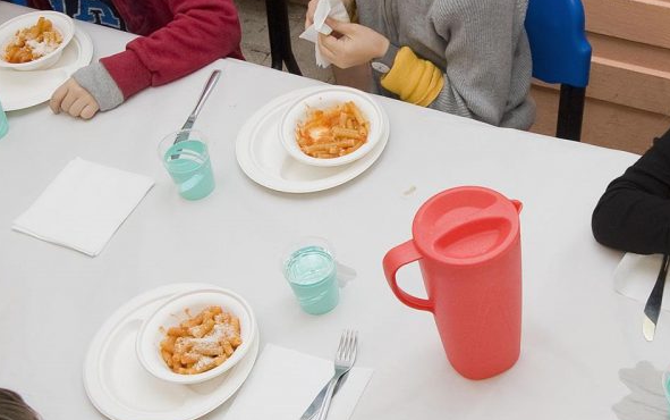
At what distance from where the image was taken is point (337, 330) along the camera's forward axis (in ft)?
4.63

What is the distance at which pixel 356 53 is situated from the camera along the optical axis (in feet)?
6.17

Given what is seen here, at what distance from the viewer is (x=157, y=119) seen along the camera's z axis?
1888 millimetres

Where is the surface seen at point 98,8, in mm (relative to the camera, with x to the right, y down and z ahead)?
(-614, -527, 2413)

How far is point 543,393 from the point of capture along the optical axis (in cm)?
125

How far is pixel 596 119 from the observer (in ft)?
9.57

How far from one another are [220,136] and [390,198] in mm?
410

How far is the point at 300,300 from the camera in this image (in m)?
1.44

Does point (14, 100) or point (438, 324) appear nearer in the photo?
point (438, 324)

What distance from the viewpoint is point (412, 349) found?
1357mm

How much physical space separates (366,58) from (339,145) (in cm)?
30

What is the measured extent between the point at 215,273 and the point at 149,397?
25 cm

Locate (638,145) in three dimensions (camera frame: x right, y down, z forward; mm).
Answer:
(1025, -217, 2896)

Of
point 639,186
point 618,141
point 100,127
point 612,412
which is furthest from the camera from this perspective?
point 618,141

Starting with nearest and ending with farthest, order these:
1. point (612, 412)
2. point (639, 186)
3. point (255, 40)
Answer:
point (612, 412) < point (639, 186) < point (255, 40)

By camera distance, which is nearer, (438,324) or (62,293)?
(438,324)

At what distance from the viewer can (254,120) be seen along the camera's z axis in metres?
1.81

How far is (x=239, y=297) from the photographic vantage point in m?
1.46

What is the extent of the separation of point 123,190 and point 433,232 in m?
0.81

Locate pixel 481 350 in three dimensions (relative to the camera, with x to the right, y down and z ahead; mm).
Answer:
(206, 198, 1233)

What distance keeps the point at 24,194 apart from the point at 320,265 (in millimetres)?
674

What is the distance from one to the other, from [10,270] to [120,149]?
33 centimetres

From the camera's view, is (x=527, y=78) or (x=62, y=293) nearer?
(x=62, y=293)
